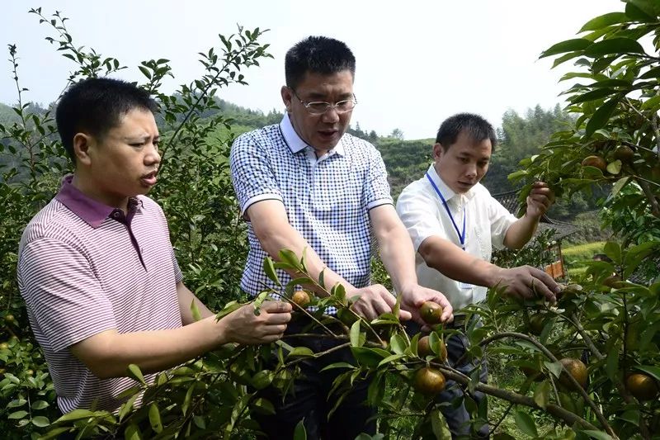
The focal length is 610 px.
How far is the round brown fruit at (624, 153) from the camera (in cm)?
157.4
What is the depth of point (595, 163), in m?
1.550
